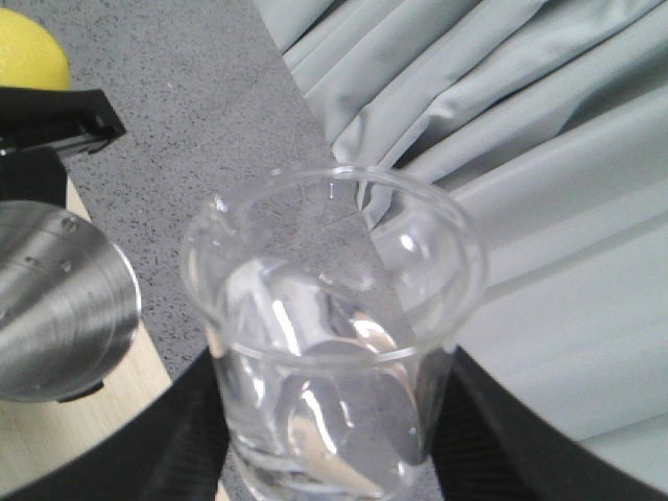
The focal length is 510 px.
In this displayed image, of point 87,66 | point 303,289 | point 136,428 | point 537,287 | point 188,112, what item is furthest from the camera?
point 537,287

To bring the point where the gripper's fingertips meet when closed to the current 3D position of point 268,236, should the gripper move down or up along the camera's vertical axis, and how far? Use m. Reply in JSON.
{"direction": "up", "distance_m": 0.033}

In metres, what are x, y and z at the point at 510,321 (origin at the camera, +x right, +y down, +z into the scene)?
(0.186, 0.089, 0.552)

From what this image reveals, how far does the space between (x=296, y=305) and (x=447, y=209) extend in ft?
1.286

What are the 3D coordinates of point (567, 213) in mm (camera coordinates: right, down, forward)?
(223, -25, 500)

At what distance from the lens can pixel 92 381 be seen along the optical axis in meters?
0.117

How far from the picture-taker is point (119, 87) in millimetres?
376

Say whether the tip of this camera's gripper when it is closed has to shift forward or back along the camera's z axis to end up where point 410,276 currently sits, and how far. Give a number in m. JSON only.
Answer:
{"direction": "forward", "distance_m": 0.039}

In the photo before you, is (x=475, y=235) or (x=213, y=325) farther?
(x=475, y=235)

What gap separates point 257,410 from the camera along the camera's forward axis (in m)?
0.097

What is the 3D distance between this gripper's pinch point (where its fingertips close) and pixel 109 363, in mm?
54

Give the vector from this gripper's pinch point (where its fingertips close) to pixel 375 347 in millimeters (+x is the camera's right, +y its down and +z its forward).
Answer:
(10, -2, 23)

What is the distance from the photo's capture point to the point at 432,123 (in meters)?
0.499

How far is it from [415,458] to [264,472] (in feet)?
0.106

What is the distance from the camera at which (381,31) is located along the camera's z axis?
51.4 centimetres

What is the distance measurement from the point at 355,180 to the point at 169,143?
0.241 m

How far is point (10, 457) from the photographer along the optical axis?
0.215 m

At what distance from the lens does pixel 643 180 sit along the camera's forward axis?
464 mm

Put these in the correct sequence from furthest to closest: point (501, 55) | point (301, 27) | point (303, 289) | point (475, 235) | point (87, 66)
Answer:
point (301, 27) → point (475, 235) → point (501, 55) → point (87, 66) → point (303, 289)

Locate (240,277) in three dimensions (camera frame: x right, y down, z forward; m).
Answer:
(-0.023, 0.009, 0.123)

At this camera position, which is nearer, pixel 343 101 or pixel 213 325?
pixel 213 325

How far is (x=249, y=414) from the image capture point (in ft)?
0.326

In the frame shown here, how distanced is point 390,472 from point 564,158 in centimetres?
42.3

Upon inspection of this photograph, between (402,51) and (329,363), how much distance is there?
1.601 ft

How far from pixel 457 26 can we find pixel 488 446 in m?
0.479

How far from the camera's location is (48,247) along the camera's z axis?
122 mm

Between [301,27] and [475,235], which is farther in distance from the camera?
[301,27]
